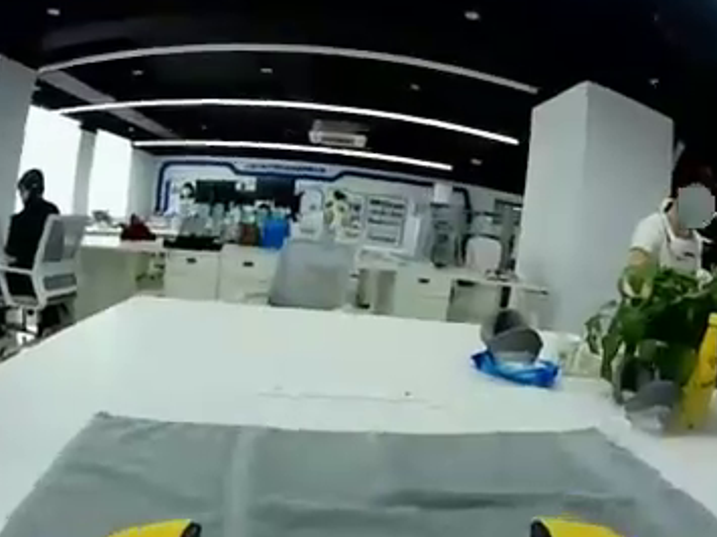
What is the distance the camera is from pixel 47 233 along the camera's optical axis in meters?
2.061

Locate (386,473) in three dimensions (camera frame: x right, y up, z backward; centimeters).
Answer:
(2.8, -21.2, -40.8)

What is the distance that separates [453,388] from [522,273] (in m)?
3.525

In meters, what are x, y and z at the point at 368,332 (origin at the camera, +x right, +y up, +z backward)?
(0.024, -0.155, -1.037)

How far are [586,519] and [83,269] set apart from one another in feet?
10.802

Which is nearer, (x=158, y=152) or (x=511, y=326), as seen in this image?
(x=511, y=326)

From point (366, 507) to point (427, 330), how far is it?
807 millimetres

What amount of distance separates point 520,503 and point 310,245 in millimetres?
2257

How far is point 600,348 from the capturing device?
2.512 ft

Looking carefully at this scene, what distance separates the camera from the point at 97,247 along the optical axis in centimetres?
273.8

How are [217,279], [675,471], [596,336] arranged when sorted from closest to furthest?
1. [675,471]
2. [596,336]
3. [217,279]

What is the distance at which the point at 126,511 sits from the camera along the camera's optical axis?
0.925 feet

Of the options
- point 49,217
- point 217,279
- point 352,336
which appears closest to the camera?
point 352,336

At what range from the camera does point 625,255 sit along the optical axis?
10.212 feet

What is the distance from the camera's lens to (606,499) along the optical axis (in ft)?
1.172

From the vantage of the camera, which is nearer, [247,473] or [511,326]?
[247,473]

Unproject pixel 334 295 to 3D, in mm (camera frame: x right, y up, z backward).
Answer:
(-138, -153, -2419)

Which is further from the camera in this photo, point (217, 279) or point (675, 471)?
point (217, 279)

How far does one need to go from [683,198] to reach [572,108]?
2.404m

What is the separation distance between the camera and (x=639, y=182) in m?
3.112

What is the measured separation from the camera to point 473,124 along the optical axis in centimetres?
528.5

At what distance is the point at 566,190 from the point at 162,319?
11.123 ft

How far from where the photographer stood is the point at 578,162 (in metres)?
3.199
